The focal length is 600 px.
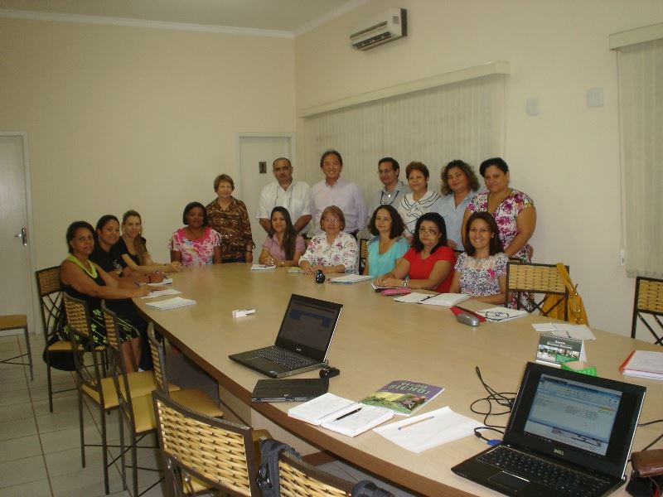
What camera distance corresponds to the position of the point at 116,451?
3.50 metres

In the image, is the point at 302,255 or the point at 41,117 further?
the point at 41,117

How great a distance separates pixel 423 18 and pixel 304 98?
2414mm

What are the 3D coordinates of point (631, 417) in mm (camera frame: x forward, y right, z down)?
(1479, 737, 417)

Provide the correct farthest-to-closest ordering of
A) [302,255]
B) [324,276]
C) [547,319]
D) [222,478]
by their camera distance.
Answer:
[302,255] > [324,276] > [547,319] > [222,478]

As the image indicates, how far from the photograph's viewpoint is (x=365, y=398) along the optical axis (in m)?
1.96

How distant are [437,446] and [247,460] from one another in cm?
52

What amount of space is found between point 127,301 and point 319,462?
197 cm

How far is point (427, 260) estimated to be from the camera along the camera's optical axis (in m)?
4.18

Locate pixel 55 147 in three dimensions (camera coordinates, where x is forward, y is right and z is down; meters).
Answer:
(6.62, -3.03, -1.12)

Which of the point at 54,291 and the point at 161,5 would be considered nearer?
the point at 54,291

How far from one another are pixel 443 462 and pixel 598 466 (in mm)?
373

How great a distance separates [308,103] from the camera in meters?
7.57

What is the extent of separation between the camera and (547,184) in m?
4.55

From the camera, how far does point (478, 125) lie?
5027 millimetres

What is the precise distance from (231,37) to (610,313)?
546 centimetres

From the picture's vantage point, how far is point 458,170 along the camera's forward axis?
16.2 feet

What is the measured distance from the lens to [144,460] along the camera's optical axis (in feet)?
11.0

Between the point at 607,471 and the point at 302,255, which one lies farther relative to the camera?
the point at 302,255

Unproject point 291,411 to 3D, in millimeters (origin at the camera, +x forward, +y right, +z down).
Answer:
(1889, -126, 512)

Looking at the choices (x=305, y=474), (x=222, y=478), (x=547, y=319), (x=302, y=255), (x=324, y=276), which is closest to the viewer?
(x=305, y=474)

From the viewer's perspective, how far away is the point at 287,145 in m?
7.94

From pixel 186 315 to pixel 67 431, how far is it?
1.26m
